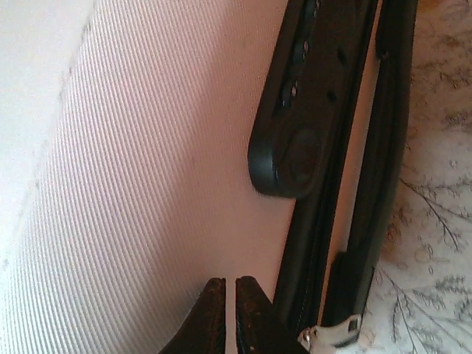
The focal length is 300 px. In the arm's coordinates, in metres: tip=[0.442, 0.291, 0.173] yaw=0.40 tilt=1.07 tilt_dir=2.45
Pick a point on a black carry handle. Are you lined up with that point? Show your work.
Black carry handle: pixel (353, 269)
Spot straight below the gripper: (290, 298)
Gap right in the picture ≈ 0.008 m
Gap up in the picture ≈ 0.017 m
Picture right, in the arm's axes = (cos(yaw), sin(yaw)) = (cos(0.40), sin(0.40)) = (0.921, 0.389)
Picture up, in the arm's axes = (-sin(yaw), cos(yaw)) = (-0.389, 0.921)
Move = gap right × picture right + gap up × picture up = 0.008 × (0.921, 0.389) + 0.017 × (-0.389, 0.921) = (0.001, 0.019) m
Goal = tip + move = (0.442, 0.291) + (0.001, 0.019) = (0.443, 0.310) m
Distance to move = √(0.001² + 0.019²) = 0.019 m
Lined up (within 0.02 m)? 0.019 < 0.02, so yes
